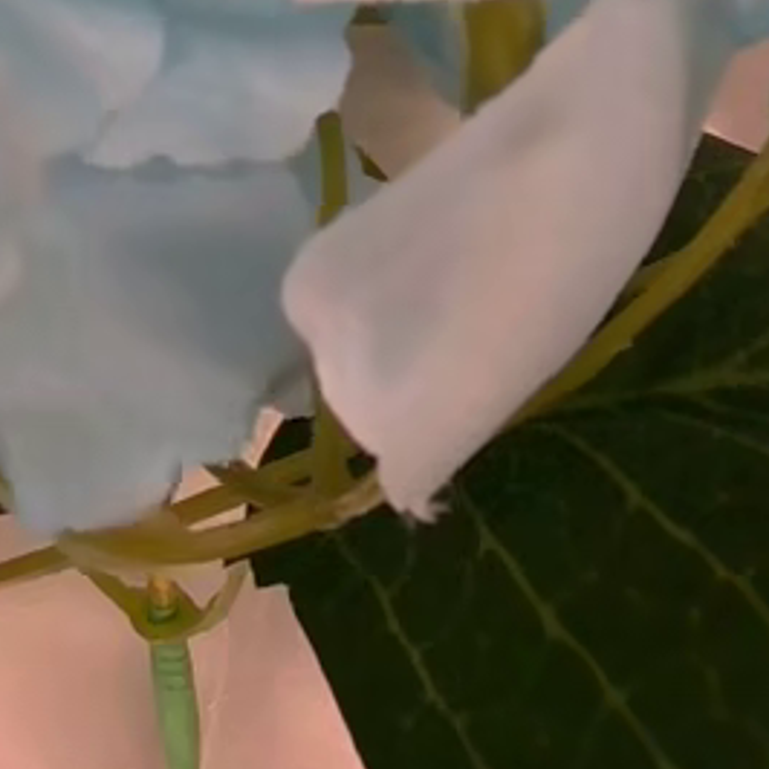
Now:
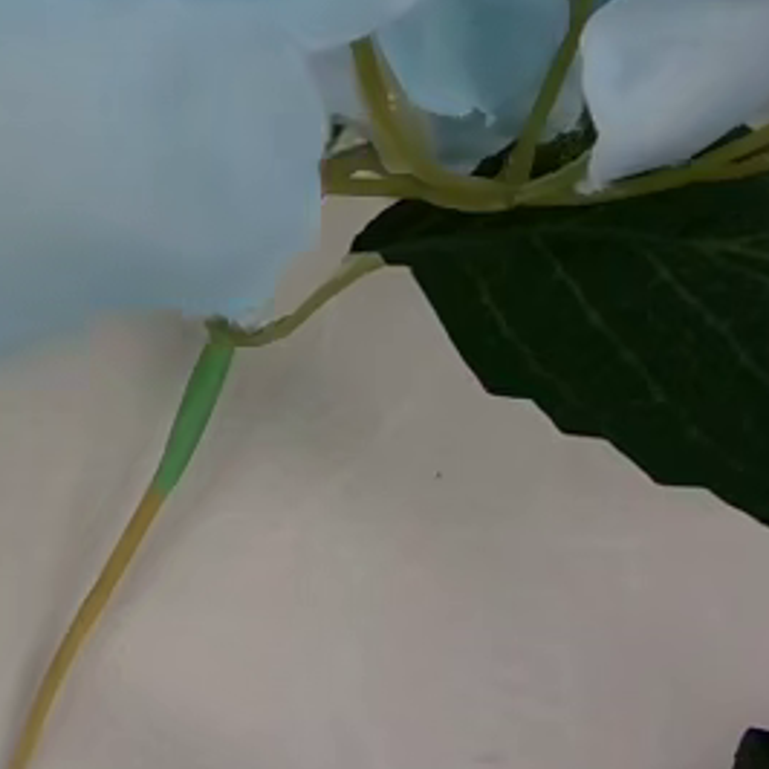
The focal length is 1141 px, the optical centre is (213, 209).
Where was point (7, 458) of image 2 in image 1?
out of view
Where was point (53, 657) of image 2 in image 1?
out of view
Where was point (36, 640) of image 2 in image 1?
out of view
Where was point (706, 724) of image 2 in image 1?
out of view
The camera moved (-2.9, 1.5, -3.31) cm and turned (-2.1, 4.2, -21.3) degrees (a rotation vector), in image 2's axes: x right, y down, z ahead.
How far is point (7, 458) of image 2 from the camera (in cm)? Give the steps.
Same point in image 1: out of view, so can't triangulate
Depth ≈ 18.0 cm
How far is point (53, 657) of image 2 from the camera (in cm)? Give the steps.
Same point in image 1: out of view, so can't triangulate
Depth ≈ 19.1 cm
